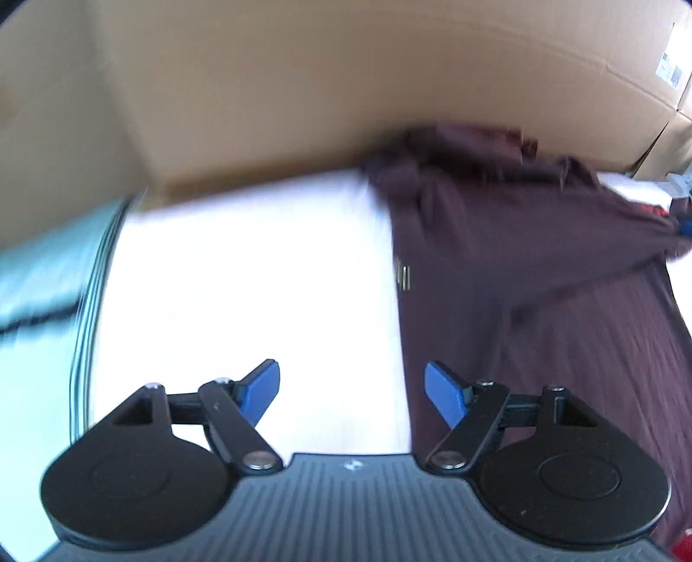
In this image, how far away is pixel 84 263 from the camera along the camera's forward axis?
0.830 feet

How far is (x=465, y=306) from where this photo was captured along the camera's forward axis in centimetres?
22.7

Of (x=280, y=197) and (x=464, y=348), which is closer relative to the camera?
(x=464, y=348)

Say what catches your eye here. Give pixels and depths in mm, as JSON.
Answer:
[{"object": "white worktop", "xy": [251, 276], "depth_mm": 240}, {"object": "cardboard box", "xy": [346, 87], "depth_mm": 201}]

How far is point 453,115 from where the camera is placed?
0.776 feet

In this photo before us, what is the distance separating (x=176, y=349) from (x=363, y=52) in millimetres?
247

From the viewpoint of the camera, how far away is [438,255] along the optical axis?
248 millimetres

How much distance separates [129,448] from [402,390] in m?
0.167

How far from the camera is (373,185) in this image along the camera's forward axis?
0.276 m

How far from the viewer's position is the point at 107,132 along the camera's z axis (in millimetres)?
196

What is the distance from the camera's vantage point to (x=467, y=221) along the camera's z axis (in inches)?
10.64

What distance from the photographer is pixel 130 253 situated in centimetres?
25.1

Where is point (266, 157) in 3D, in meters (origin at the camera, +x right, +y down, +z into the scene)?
(-0.071, -0.107, 0.243)

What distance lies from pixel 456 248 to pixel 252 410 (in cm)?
20.5

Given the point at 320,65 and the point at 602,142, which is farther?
the point at 602,142

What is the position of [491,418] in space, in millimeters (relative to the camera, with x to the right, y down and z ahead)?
(37, 35, 75)

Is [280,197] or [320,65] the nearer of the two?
[320,65]

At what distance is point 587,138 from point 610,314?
0.200 metres
